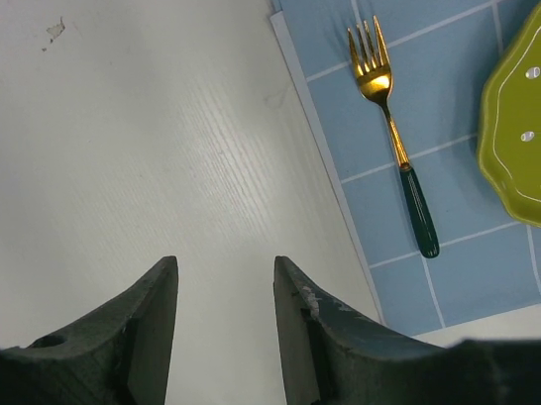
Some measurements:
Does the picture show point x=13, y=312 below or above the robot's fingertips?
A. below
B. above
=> A
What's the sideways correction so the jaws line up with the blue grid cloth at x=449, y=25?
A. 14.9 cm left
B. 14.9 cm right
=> B
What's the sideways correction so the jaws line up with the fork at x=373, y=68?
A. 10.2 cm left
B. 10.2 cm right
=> B
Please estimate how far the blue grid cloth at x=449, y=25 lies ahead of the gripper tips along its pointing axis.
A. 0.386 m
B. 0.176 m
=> B
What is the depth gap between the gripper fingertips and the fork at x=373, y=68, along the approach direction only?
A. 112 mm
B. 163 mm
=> B
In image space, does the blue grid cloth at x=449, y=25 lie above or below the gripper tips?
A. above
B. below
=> A
